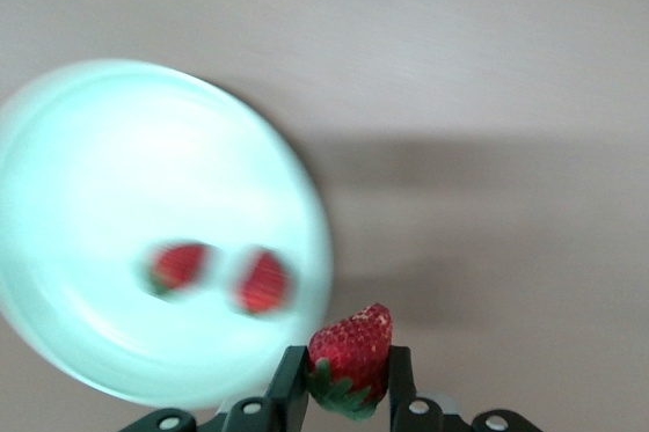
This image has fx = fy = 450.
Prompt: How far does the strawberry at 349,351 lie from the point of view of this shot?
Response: Approximately 14.2 cm.

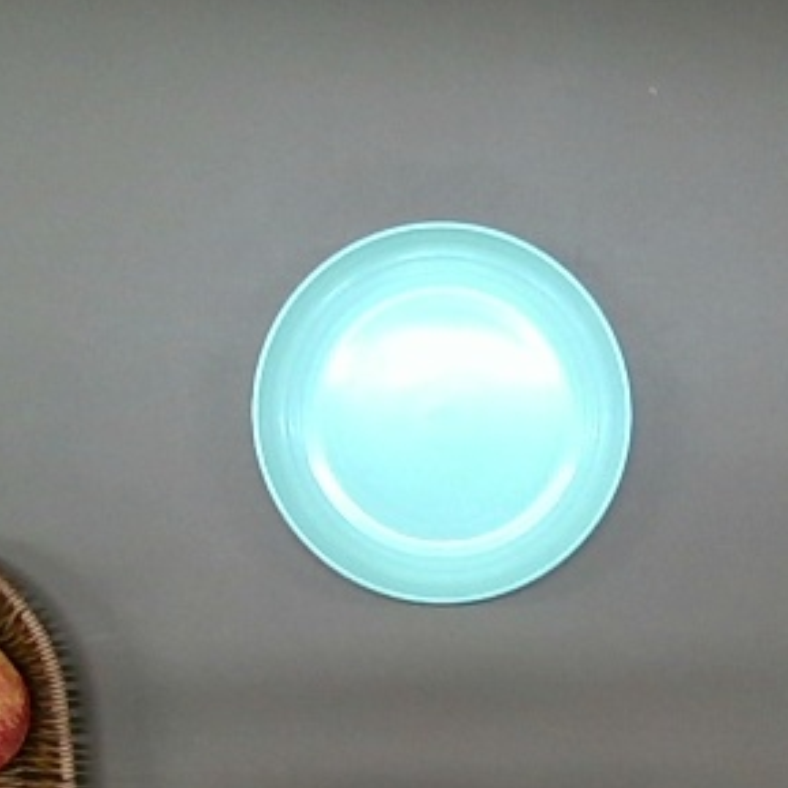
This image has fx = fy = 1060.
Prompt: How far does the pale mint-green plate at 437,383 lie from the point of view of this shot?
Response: Approximately 57.0 cm.

